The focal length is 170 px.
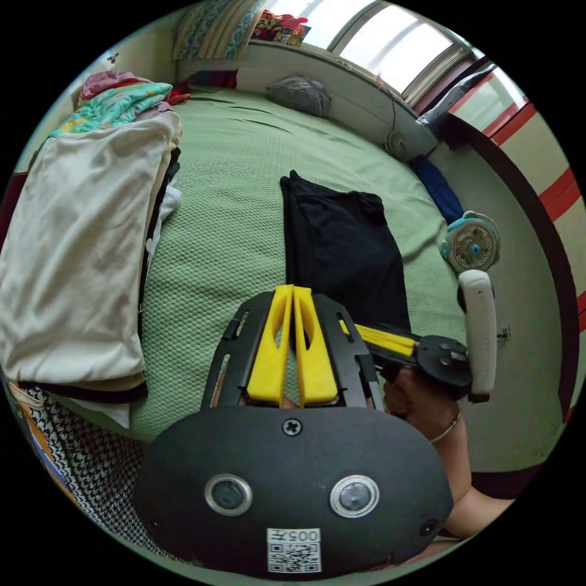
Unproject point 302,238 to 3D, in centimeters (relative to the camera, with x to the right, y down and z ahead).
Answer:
(0.9, -9.3, 26.6)

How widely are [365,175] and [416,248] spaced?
0.32 meters

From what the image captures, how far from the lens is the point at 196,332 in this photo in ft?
0.60

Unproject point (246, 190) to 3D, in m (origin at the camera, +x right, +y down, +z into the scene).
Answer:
(-0.087, -0.186, 0.258)

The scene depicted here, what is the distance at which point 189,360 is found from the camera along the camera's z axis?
170mm

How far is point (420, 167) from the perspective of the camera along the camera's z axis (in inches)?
33.56

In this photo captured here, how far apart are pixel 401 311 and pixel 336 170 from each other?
0.41 metres

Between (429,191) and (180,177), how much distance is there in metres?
1.37

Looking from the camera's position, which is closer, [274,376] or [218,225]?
[274,376]

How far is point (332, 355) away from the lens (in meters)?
0.08

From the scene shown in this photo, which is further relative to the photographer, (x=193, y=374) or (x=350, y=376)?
(x=193, y=374)

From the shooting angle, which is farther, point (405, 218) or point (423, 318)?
point (405, 218)

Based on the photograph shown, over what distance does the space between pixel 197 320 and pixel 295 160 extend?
0.42 meters

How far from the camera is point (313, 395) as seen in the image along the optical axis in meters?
0.06

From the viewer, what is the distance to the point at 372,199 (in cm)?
34.5

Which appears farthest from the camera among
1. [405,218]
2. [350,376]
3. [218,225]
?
[405,218]

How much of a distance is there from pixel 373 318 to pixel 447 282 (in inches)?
17.62

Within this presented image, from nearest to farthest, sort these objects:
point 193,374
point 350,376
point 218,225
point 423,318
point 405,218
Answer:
point 350,376, point 193,374, point 218,225, point 423,318, point 405,218

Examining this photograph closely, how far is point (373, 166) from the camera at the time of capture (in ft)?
1.83

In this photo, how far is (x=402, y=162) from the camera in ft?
2.83

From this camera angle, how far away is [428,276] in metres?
0.40

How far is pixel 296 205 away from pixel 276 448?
31.6 centimetres

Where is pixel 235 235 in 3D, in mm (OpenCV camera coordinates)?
(-88, -88, 228)
